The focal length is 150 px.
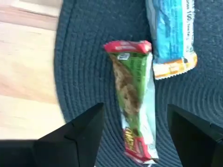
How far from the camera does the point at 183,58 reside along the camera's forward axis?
4.81 inches

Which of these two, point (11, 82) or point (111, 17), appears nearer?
point (111, 17)

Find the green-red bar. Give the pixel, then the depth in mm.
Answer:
[132,97], 131 mm

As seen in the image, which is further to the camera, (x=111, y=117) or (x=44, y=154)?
(x=111, y=117)

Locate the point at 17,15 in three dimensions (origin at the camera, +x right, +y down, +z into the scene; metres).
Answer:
(-0.079, -0.057, 0.133)

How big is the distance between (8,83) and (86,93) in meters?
0.079

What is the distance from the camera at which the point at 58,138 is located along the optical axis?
60 millimetres

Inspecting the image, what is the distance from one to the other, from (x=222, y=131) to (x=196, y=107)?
113 mm

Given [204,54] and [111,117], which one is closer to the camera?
[204,54]

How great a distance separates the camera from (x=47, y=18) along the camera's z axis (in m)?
0.132

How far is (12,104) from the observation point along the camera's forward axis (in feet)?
0.561

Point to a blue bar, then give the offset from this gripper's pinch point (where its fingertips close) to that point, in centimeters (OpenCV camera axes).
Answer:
(172, 32), offset (2.8, -6.0, 0.7)

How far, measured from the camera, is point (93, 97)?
0.532ft

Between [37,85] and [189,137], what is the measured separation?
0.481 feet

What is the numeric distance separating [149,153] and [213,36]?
0.128 metres

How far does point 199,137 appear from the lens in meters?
0.065

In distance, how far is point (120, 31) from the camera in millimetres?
132

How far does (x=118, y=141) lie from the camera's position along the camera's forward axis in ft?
0.616

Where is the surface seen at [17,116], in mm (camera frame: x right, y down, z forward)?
(-106, 37, 178)
